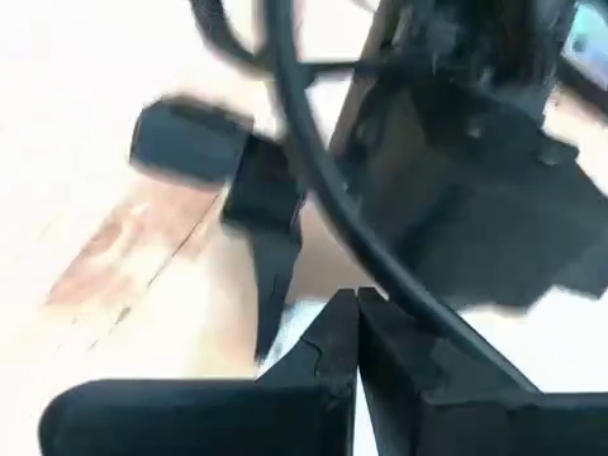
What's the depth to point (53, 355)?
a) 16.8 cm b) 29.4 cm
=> a) 16.8 cm
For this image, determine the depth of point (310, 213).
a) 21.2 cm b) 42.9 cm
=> a) 21.2 cm
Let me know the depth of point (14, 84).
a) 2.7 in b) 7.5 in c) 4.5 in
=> b) 7.5 in
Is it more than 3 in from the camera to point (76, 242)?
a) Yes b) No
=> a) Yes
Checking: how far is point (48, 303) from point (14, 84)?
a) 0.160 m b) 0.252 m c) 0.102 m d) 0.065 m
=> c) 0.102 m
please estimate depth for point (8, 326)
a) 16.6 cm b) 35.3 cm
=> a) 16.6 cm
